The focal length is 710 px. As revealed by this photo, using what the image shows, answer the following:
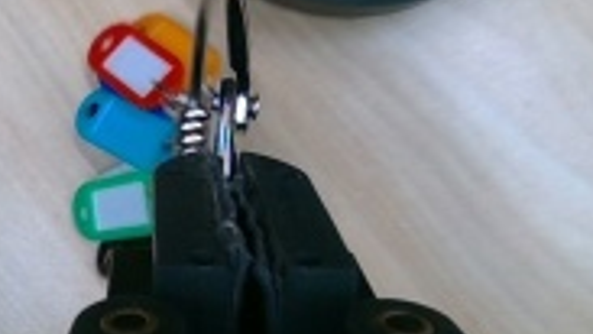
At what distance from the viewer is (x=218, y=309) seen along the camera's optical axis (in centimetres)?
7.9

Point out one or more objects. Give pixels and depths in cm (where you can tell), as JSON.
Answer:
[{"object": "metal key ring", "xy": [221, 43]}, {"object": "tags", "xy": [131, 124], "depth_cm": 24.4}]

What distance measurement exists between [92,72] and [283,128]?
0.074 meters

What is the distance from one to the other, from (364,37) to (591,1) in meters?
0.083

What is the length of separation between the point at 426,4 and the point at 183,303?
0.214 meters

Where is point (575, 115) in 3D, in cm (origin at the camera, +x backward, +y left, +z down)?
(-28.2, -10.0, -1.9)

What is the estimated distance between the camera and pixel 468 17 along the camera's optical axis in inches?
10.76

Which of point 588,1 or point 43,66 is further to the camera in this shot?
point 588,1

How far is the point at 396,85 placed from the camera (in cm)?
27.1

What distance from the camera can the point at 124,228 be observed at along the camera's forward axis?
246 mm

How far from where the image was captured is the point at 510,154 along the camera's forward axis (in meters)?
0.279

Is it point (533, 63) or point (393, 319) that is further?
point (533, 63)

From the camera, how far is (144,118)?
245 millimetres

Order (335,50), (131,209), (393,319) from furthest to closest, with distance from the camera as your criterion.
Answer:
(335,50), (131,209), (393,319)

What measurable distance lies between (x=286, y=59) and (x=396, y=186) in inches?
2.46

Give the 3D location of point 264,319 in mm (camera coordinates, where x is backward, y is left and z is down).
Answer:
(-81, 4, 17)

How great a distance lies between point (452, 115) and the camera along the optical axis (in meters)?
0.275

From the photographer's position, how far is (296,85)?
0.266m
